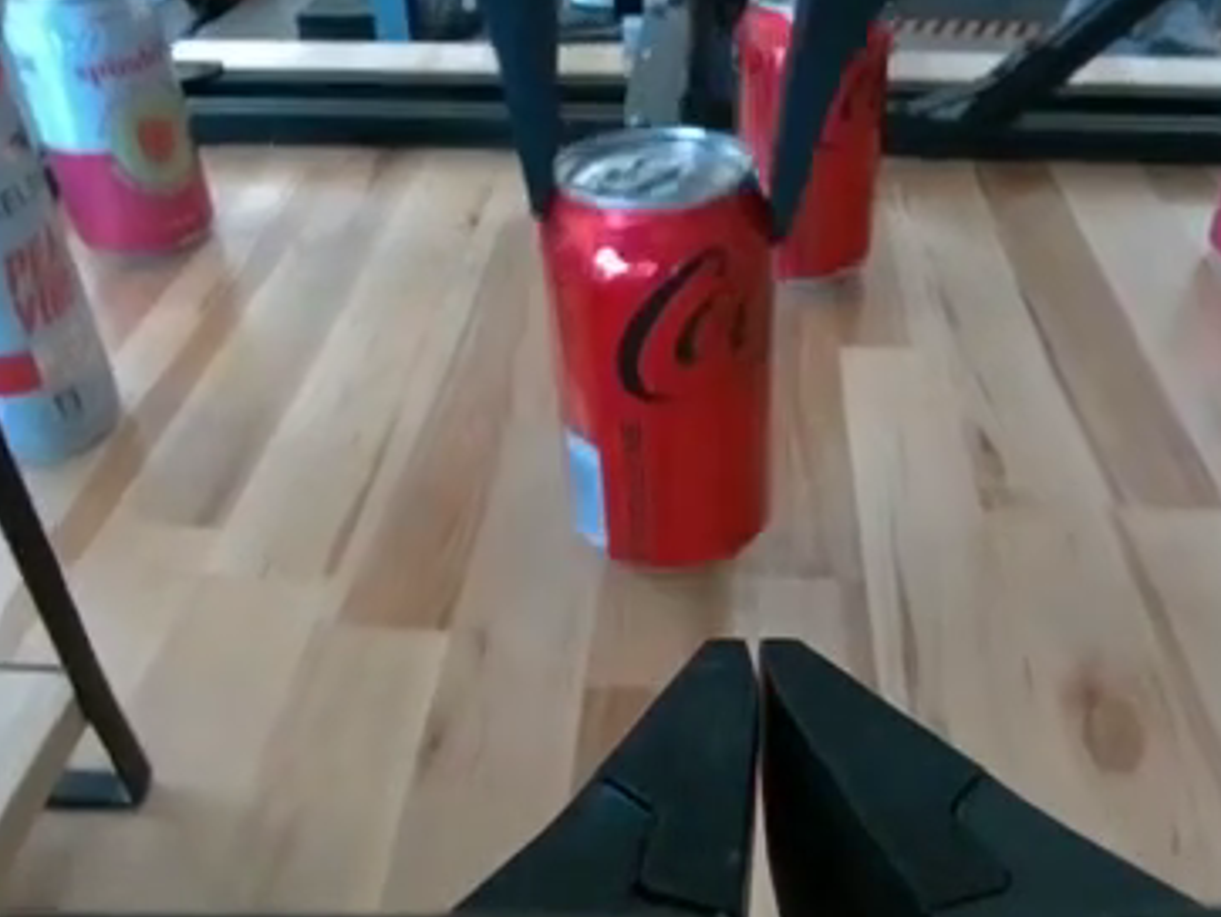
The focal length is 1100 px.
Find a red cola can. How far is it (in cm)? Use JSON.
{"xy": [659, 359], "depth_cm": 29.1}
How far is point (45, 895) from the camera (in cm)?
27.4
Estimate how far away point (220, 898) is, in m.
0.274
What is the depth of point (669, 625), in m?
0.346
